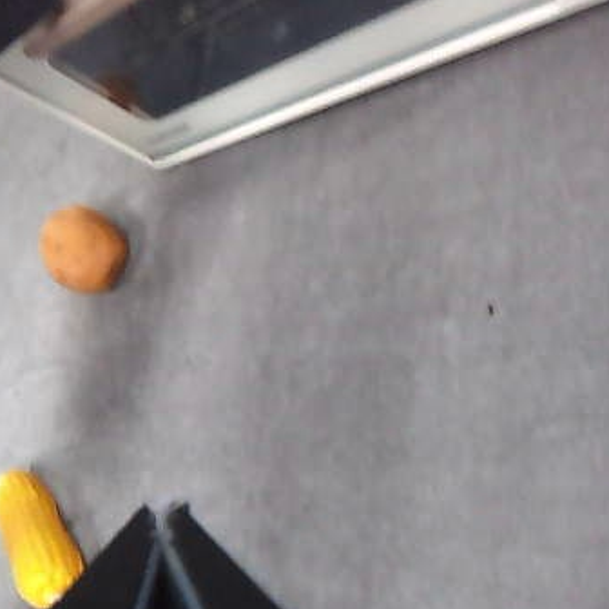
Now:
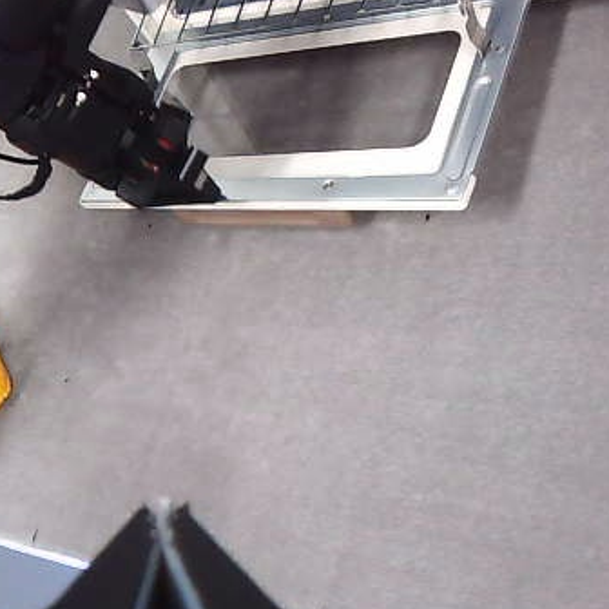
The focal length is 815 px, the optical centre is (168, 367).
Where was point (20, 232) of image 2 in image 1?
[68, 386]
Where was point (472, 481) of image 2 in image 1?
out of view
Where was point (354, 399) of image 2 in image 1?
[451, 559]
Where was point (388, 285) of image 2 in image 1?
[462, 402]
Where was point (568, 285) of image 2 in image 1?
out of view
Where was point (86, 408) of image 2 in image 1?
hidden
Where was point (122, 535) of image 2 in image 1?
on the gripper
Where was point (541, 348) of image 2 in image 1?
out of view
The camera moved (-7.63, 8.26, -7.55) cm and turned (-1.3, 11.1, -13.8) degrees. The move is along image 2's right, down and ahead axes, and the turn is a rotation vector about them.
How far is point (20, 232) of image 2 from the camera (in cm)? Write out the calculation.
Same point in image 1: (68, 386)
Lens distortion: small
Without the rotation = (68, 386) rotated by (1.3, -11.1, 13.8) degrees = (-96, 323)
Disparity in x = -96 - 20 = -116 px
Pixels from centre = -96 - 168 = -264 px
Depth = (focal length * move right - pixels from centre * move ahead) / disparity = (815 * (-7.63) - (-264) * (-7.55)) / (-116) = (-6218.45 - 1993.2) / (-116) = -8211.65 / (-116) = 70.8 cm
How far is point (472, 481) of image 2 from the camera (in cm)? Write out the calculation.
Same point in image 1: out of view, so can't triangulate
Depth by eye ≈ 42.5 cm
